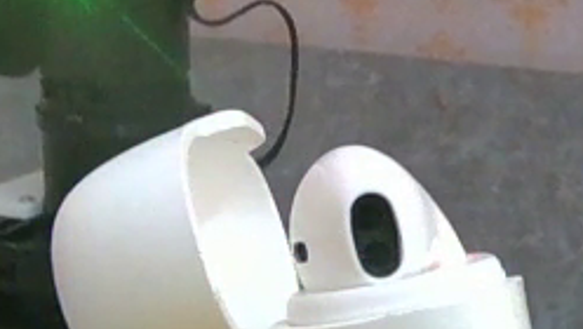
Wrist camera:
If the lid @ column 172, row 259 were pushed directly away from the earbud @ column 365, row 224, would it move to the left or right in the image?
[A] right [B] left
Answer: [B]
If the arm picks up the earbud @ column 365, row 224 and sets it down on the lid @ column 172, row 259, is its sideways motion in the image rightward?
[A] no [B] yes
Answer: [A]
